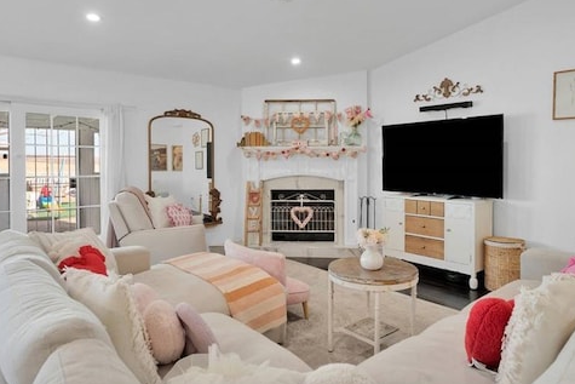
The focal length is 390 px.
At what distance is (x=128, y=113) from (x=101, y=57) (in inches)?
34.1

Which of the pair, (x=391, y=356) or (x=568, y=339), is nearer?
(x=568, y=339)

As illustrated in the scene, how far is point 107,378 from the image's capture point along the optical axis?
0.83 m

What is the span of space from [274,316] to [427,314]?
1.47 meters

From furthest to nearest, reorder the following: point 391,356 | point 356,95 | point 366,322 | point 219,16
point 356,95 → point 219,16 → point 366,322 → point 391,356

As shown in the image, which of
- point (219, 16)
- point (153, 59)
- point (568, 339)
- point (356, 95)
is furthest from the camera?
point (356, 95)

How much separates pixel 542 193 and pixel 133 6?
4.16 meters

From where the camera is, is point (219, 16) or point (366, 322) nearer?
point (366, 322)

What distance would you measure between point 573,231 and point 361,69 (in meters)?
3.27

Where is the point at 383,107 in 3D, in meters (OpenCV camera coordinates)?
(1.32, -1.17, 5.38)

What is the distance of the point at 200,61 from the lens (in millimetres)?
4798

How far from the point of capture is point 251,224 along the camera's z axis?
5.93 meters

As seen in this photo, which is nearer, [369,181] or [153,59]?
[153,59]

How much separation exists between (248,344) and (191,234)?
8.73ft

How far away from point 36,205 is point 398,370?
14.5ft

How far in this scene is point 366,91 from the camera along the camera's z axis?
5.50 metres

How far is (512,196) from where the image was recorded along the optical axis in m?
4.06

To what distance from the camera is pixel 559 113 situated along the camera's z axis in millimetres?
3649

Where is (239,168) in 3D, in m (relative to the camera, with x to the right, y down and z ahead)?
(-0.76, -0.36, 6.19)

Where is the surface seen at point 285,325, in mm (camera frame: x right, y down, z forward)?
(-15, 917, 2691)

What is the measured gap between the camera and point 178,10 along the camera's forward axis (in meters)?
3.47

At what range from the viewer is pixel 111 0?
3.20 metres

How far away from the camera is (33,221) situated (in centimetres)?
448
